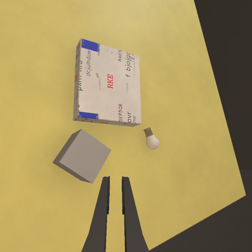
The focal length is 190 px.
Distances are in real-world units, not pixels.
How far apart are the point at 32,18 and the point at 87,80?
0.363 ft

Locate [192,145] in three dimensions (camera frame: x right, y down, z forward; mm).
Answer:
(120, 35, 352)

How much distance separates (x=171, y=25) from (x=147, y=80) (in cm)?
14.4

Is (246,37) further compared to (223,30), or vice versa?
(223,30)

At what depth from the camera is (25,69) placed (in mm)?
229

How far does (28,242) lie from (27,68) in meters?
0.20

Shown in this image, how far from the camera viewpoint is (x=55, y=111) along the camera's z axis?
23.8 centimetres

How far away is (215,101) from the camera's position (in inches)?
16.13

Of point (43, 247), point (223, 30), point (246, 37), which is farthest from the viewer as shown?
point (223, 30)

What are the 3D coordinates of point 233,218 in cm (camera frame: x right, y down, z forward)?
(86.8, 75.5, 160.3)

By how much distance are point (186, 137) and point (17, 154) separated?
268 millimetres

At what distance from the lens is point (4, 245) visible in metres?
0.19

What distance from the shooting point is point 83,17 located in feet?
0.93

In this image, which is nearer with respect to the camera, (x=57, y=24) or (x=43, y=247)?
(x=43, y=247)

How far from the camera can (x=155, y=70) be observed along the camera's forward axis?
1.115 feet

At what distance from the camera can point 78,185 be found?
0.778ft

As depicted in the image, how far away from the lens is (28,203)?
206 millimetres
